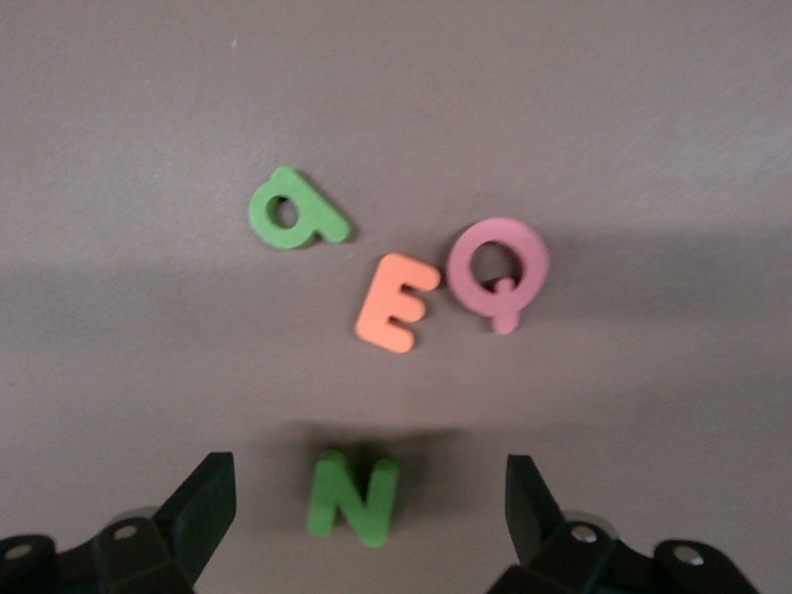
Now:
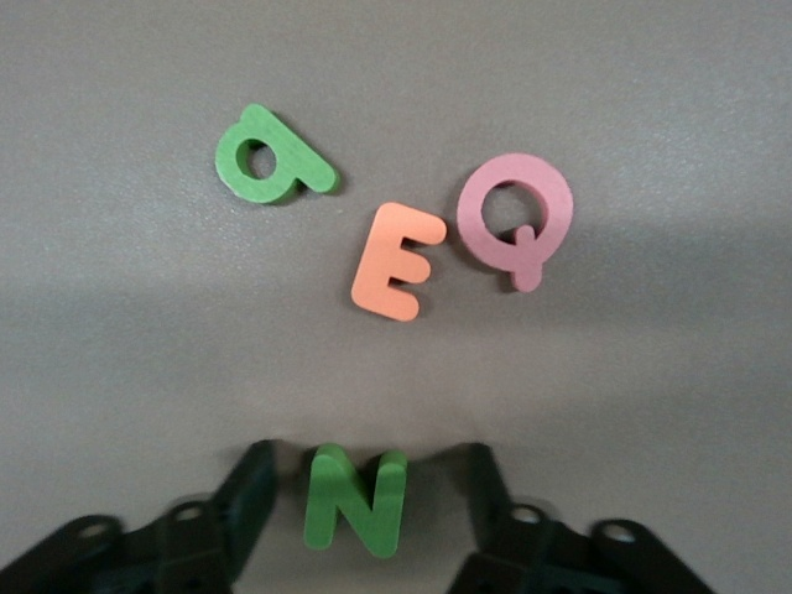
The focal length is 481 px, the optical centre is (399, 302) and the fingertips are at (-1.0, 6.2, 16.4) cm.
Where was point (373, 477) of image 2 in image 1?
[369, 480]
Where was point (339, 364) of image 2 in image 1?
[345, 383]
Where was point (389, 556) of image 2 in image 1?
[379, 544]
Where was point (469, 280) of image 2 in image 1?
[458, 319]
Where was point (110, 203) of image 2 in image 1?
[158, 238]
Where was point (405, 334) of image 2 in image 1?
[401, 362]
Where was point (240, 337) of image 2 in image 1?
[262, 355]
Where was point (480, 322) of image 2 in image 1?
[466, 353]
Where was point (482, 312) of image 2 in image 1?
[467, 346]
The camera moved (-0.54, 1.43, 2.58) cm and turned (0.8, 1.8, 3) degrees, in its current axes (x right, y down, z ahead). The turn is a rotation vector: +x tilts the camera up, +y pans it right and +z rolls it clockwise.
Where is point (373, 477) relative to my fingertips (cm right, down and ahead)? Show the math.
Match in image 1: (369, 480)
Lens distortion: small
Corrected for the turn = (369, 480) rotated by (-0.8, -1.8, -3) degrees = (363, 490)
Parallax in y = 490 - 477 = 13 px
Pixels from centre = 490 - 302 = 188 px
Depth = (focal length * move down - pixels from centre * move ahead) / parallax = (481 * 1.43 - 188 * 2.58) / 13 = (687.83 - 485.04) / 13 = 202.79 / 13 = 15.6 cm
Right of the camera = (x - centre x) * depth / focal length = (373 - 399) * 15.6 / 481 = -0.8 cm
Down from the camera = (y - centre y) * depth / focal length = (477 - 302) * 15.6 / 481 = 5.7 cm
Offset = (right, down, depth) - fingertips = (-0.8, 5.7, 15.6) - (-1.0, 6.2, 16.4) = (0.2, -0.5, -0.8) cm
Is that point where the fingertips would close? yes
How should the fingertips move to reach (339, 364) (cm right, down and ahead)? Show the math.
Match in image 1: (345, 383)
Lens distortion: small
Corrected for the turn = (345, 383) rotated by (-0.8, -1.8, -3) degrees = (334, 393)
Parallax in y = 393 - 364 = 29 px
Pixels from centre = 393 - 302 = 91 px
Depth = (focal length * move down - pixels from centre * move ahead) / parallax = (481 * 1.43 - 91 * 2.58) / 29 = (687.83 - 234.78) / 29 = 453.05 / 29 = 15.6 cm
Right of the camera = (x - centre x) * depth / focal length = (339 - 399) * 15.6 / 481 = -1.9 cm
Down from the camera = (y - centre y) * depth / focal length = (364 - 302) * 15.6 / 481 = 2.0 cm
Offset = (right, down, depth) - fingertips = (-1.9, 2.0, 15.6) - (-1.0, 6.2, 16.4) = (-0.9, -4.2, -0.8) cm
Is that point where the fingertips would close? no
